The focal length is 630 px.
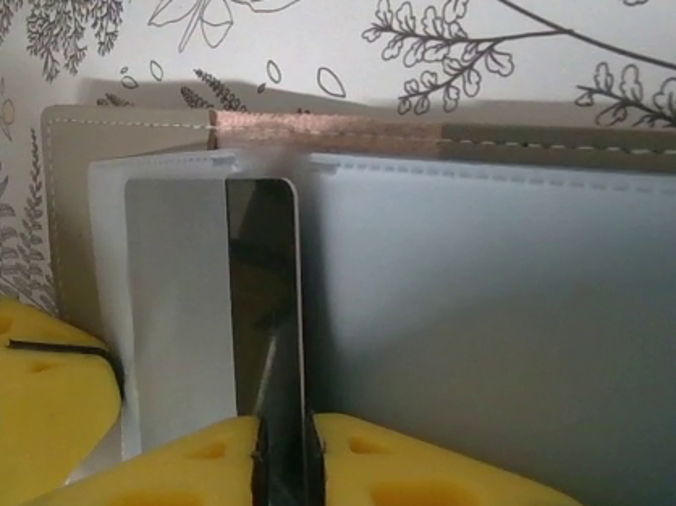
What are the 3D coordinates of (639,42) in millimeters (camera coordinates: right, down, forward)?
(36, -25, 76)

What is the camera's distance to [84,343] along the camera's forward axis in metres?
0.14

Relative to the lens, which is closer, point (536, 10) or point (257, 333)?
point (536, 10)

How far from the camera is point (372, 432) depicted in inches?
3.33

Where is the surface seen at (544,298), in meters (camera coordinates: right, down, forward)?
(0.025, 0.005, 0.082)

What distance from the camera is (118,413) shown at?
0.14m

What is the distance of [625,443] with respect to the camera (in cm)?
7.9

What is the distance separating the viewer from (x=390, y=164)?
0.09 meters

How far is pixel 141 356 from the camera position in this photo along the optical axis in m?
0.14

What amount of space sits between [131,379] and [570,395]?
0.09 m

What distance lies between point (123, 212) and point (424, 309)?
0.239ft

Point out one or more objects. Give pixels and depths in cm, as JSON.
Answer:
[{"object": "card", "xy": [262, 285], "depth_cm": 10.7}]

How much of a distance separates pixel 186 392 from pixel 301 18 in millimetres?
74

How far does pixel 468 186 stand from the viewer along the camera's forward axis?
8.6 cm

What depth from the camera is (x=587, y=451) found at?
0.268 feet

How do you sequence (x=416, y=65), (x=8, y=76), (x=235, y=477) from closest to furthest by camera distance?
(x=235, y=477)
(x=416, y=65)
(x=8, y=76)

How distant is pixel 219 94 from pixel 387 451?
7.4 centimetres

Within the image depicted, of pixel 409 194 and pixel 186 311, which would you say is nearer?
pixel 409 194
